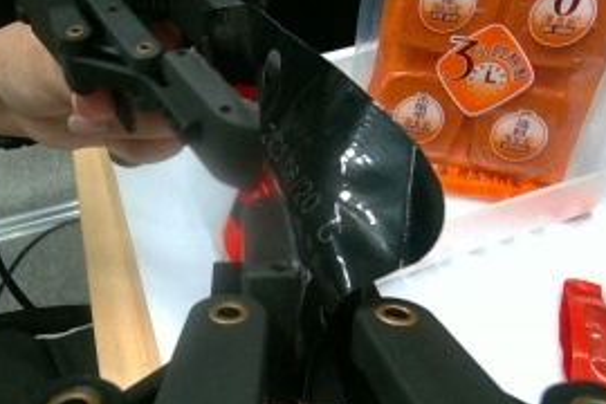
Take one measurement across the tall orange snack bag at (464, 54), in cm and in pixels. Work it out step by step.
True span ≈ 14.4 cm
Endpoints: (379, 39), (600, 78)
Span in the image = √((600 - 379)² + (78 - 39)²) = 224 px
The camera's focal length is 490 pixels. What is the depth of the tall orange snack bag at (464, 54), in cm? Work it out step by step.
Depth = focal length · true span / span in the image = 490 · 14.4 / 224 = 31.5 cm
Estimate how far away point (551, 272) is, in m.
0.313
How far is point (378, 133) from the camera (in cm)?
9.5
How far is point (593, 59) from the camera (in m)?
0.311
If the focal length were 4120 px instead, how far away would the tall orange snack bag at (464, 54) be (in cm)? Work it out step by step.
Depth = focal length · true span / span in the image = 4120 · 14.4 / 224 = 264.9 cm
